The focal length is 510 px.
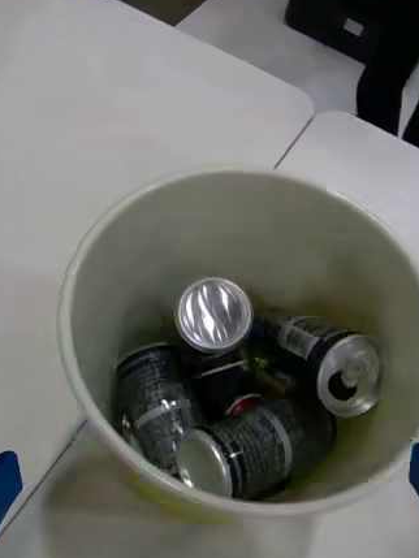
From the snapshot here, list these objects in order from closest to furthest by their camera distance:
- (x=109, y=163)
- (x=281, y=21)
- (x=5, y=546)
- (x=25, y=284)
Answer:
1. (x=5, y=546)
2. (x=25, y=284)
3. (x=109, y=163)
4. (x=281, y=21)

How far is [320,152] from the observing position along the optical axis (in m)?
0.68

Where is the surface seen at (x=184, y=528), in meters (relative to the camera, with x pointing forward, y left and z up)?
(0.410, 0.021, -0.208)

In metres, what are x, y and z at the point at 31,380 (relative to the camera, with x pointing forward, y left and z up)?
(0.463, 0.162, -0.093)

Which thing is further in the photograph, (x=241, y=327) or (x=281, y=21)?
(x=281, y=21)

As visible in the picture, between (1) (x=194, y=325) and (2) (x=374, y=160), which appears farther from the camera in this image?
(2) (x=374, y=160)

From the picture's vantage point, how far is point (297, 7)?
2.17 m

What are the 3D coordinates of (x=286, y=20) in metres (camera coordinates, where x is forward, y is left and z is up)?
(2.234, -0.328, 1.092)

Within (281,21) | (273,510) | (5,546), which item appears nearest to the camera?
(273,510)

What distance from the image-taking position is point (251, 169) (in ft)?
1.05

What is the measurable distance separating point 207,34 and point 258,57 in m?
0.23

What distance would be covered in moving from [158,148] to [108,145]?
59mm

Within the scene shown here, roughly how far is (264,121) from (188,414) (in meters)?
0.47

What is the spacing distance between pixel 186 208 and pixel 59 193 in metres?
0.30

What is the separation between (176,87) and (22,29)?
0.753ft

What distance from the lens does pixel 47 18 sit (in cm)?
75.1

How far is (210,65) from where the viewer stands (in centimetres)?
74.4

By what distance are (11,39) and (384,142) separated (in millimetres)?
523

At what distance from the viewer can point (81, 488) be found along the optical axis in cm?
41.7

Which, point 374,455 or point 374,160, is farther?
point 374,160

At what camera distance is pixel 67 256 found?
1.771 ft

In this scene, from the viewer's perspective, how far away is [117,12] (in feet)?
2.57

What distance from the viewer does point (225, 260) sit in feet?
1.22
